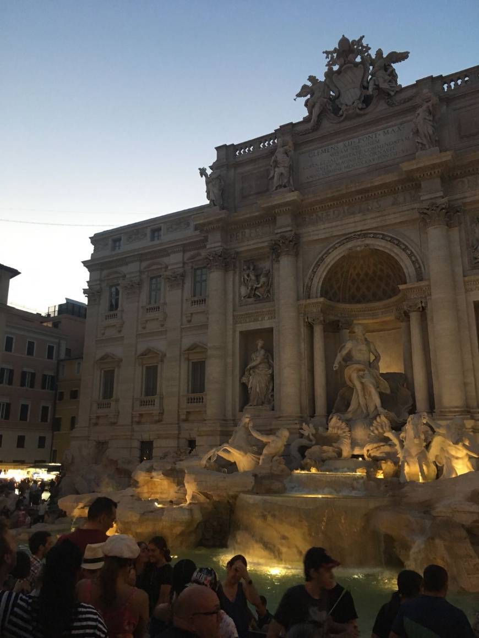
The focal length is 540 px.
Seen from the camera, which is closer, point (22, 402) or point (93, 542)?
point (93, 542)

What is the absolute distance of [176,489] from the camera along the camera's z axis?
16344 millimetres

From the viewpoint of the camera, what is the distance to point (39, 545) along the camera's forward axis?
221 inches

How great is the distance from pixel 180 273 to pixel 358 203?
30.5 ft

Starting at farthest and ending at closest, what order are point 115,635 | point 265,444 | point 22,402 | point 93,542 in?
point 22,402 → point 265,444 → point 93,542 → point 115,635

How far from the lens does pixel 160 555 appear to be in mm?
4930

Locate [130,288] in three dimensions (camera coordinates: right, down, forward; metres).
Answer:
(-5.56, -1.56, 27.47)

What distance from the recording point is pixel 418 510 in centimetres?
1159

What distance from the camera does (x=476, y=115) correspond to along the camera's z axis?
65.8 ft

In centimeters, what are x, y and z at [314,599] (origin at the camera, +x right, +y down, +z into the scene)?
(52, 194, 372)

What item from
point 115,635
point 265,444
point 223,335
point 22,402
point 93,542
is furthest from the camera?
point 22,402

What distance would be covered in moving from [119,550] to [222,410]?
18.9 meters

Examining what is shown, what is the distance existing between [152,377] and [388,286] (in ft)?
38.7

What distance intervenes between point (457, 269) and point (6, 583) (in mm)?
17685

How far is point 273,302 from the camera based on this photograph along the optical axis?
22.5 metres

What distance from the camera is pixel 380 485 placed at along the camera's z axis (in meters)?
13.4

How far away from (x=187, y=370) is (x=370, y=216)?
34.8 feet

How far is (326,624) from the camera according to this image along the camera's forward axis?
3697mm

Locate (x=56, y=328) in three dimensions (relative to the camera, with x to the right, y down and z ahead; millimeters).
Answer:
(-14006, 695, 41094)

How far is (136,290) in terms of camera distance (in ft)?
89.7

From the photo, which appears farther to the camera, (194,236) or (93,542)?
(194,236)

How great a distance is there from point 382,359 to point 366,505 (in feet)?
38.7

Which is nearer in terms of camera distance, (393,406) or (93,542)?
(93,542)
